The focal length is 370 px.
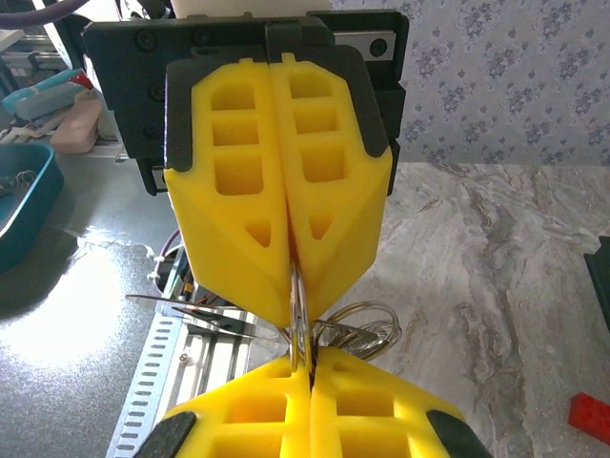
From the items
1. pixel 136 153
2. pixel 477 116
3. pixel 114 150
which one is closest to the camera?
pixel 136 153

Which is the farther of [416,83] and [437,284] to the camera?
[416,83]

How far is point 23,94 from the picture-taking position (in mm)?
767

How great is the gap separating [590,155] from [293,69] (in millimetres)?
852

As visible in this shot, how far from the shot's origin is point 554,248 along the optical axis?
54.6 centimetres

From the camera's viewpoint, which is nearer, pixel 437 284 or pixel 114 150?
pixel 437 284

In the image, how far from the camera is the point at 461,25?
0.56m

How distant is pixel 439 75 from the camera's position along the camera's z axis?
624 mm

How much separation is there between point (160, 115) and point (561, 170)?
75.1 cm

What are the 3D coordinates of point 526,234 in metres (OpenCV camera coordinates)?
(0.337, 0.007, 0.566)

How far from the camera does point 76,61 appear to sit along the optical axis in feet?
1.30

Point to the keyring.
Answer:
(298, 310)

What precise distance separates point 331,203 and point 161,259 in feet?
1.66

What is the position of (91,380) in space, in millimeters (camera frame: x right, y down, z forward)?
(-251, 176, 430)

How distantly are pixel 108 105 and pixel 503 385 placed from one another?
46.6 centimetres

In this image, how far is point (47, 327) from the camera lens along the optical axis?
1.556 ft

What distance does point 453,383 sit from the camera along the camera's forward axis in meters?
0.42

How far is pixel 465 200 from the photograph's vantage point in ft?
2.02
